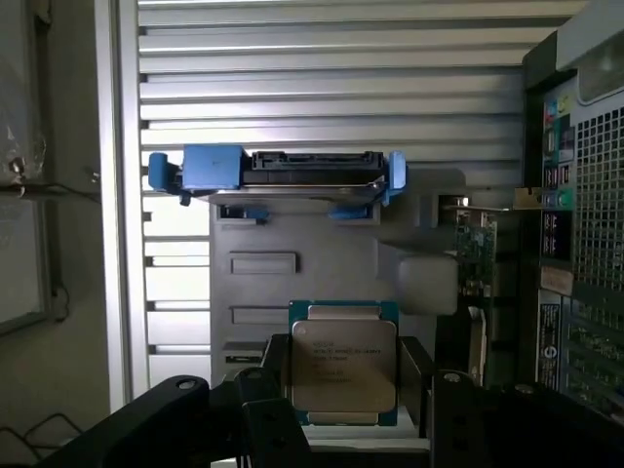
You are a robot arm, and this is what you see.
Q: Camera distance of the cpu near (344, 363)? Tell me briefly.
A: The cpu near (344, 363) sits 13.5 centimeters from the camera.
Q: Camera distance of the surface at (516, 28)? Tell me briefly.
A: The surface at (516, 28) sits 32.0 centimeters from the camera.
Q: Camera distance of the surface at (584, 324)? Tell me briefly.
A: The surface at (584, 324) sits 28.1 centimeters from the camera.
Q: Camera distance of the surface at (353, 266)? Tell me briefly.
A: The surface at (353, 266) sits 32.6 centimeters from the camera.
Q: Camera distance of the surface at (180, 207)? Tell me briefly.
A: The surface at (180, 207) sits 33.6 centimeters from the camera.
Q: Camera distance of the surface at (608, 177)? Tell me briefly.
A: The surface at (608, 177) sits 23.9 centimeters from the camera.
